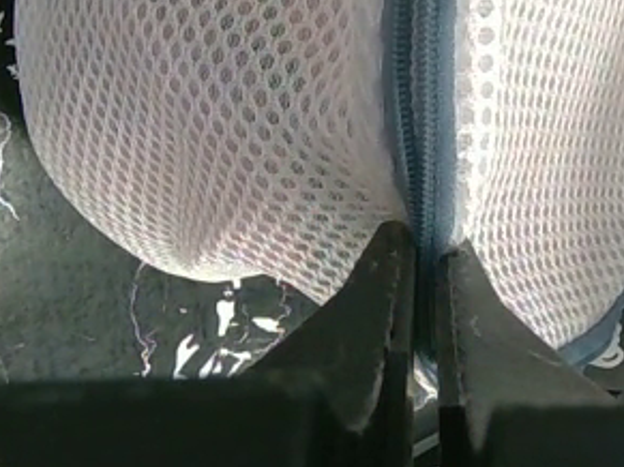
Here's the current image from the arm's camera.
I'd like the distance from the camera to the surface at x=427, y=24. A rough figure will do.
=> 12 centimeters
Find the distance between the surface at x=342, y=219 and the surface at x=232, y=146. A rough figure will do.
=> 3 centimeters
Find the distance between the surface at x=342, y=219 and the camera. A rough figure will do.
=> 15 centimeters
quick q: the surface at x=3, y=247 under 20 centimeters from the cam?
=> no
How far is the surface at x=567, y=170 from where the picture was taken? A rough figure will do.
=> 16 centimeters
how far the surface at x=3, y=247 from the surface at x=191, y=101
A rough figure will do.
=> 12 centimeters
What's the depth to the surface at x=232, y=146? A rough figure will do.
=> 16 centimeters
